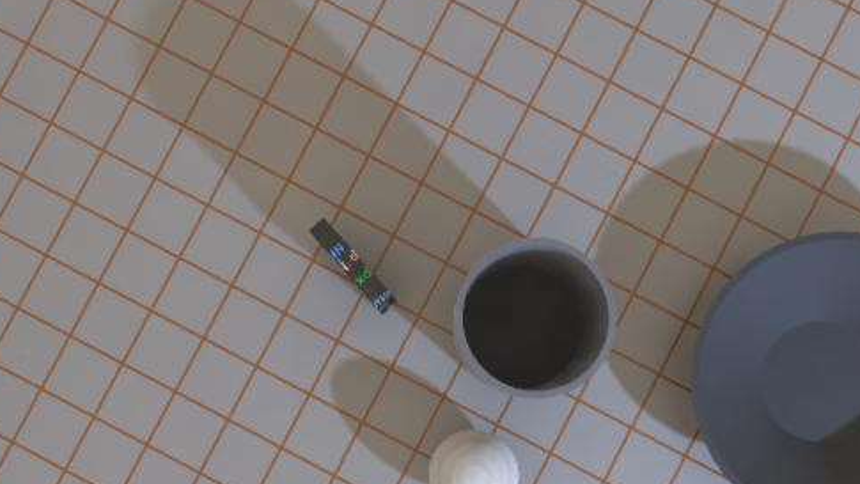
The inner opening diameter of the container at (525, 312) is 6.9 cm.
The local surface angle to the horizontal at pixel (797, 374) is 0 deg.
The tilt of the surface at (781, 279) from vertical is 50 deg.
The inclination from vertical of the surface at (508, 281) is 90 deg.
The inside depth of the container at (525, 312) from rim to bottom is 9.9 cm.
